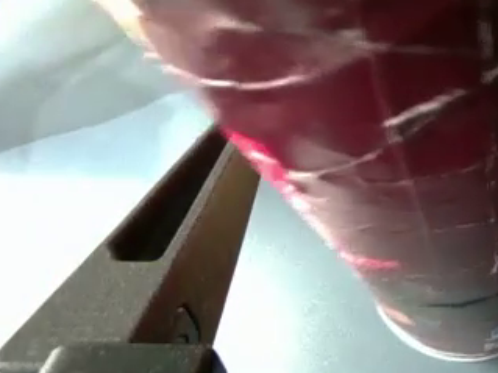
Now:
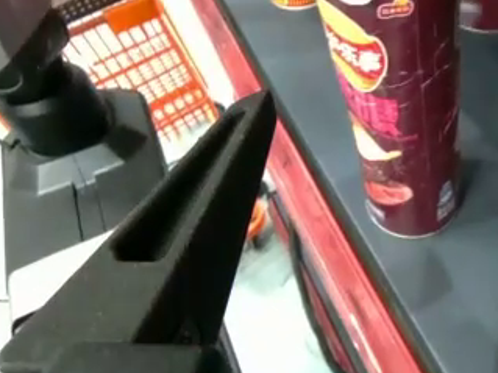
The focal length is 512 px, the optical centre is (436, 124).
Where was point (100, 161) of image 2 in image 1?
out of view
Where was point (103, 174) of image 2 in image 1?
out of view
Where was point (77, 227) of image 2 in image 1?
out of view
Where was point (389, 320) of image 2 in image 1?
out of view
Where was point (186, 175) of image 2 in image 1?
on the gripper
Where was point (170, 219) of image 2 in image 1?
on the gripper
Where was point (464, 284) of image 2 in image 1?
out of view
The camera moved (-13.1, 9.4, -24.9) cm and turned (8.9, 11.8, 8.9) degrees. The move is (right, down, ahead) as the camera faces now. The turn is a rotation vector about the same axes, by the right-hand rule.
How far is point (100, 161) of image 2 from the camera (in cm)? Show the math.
In image 1: out of view, so can't triangulate
Depth by eye ≈ 52.1 cm
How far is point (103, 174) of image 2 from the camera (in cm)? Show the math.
In image 1: out of view, so can't triangulate
Depth by eye ≈ 51.6 cm
